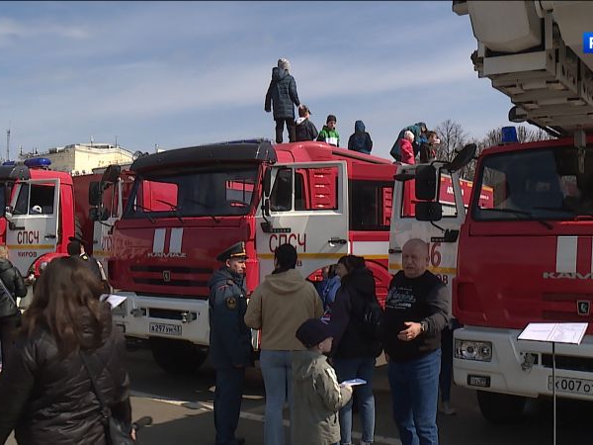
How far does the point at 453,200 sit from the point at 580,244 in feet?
6.68

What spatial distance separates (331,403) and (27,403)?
1.90 metres

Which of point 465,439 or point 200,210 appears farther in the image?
point 200,210

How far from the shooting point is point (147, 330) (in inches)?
304

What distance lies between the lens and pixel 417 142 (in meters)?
9.69

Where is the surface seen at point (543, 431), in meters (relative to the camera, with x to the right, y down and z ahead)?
(2.28, 1.93, 6.18)

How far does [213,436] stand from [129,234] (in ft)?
9.90

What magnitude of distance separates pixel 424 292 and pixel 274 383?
4.47 feet

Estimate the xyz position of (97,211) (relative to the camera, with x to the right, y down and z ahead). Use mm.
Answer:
(-2680, -153, 9116)

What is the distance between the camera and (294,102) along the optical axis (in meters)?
10.1

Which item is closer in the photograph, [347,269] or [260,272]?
[347,269]

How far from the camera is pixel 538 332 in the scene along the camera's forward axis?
452 cm

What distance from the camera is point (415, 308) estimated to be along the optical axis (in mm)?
4517

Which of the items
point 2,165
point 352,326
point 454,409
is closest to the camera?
point 352,326

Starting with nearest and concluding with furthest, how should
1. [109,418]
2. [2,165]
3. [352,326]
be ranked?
[109,418]
[352,326]
[2,165]

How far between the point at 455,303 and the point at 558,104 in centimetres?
176

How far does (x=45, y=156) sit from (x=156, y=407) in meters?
8.86

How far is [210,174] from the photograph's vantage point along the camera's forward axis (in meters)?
7.78

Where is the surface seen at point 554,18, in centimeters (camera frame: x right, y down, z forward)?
(156, -123, 402)

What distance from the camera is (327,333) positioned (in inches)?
168

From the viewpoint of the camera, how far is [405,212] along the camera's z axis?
7314 mm

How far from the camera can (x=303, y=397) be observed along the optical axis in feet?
13.9

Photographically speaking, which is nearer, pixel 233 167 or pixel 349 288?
pixel 349 288
